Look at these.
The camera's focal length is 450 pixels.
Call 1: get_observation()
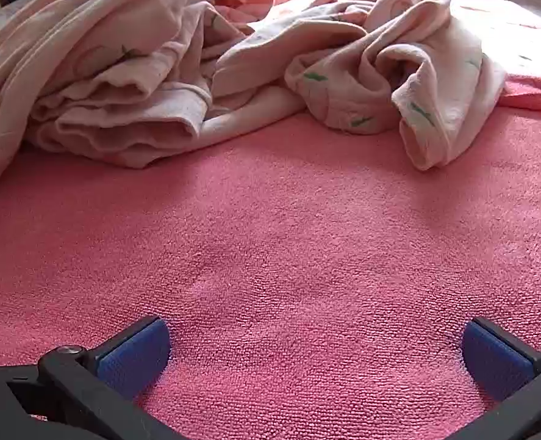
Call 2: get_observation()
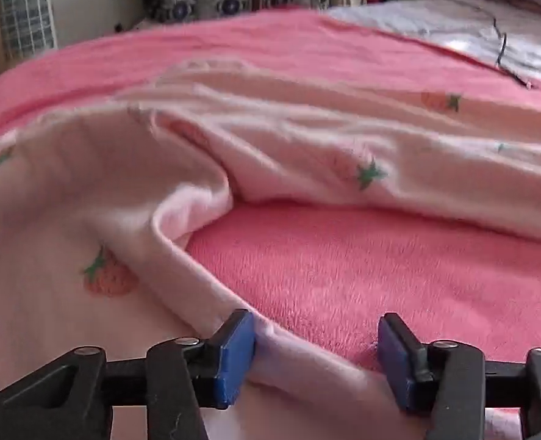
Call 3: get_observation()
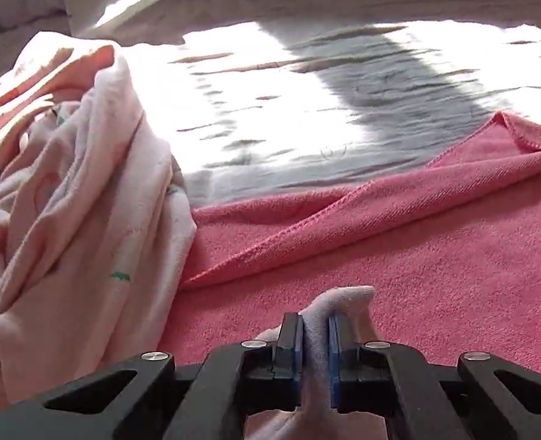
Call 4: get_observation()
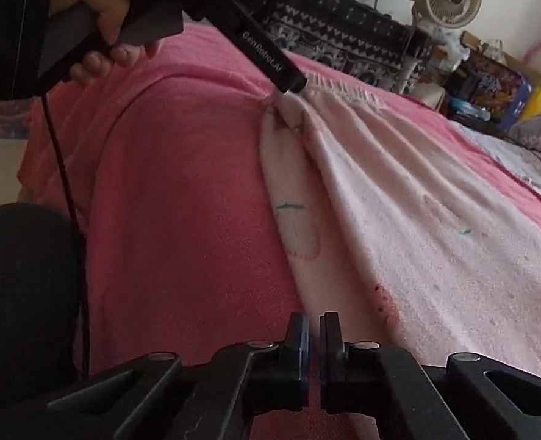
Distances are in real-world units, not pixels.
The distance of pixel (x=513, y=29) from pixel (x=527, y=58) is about 26.5 cm.
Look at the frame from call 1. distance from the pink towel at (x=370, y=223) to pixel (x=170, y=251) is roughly 8.4 cm
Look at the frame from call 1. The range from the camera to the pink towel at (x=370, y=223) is 18.9 cm.
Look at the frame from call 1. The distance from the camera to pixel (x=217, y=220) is 19.5 cm.
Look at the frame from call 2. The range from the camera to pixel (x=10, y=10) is 106.8 cm.
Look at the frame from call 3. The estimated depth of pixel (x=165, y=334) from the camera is 22.9 cm.
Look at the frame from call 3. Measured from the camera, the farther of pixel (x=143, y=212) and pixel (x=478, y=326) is pixel (x=143, y=212).
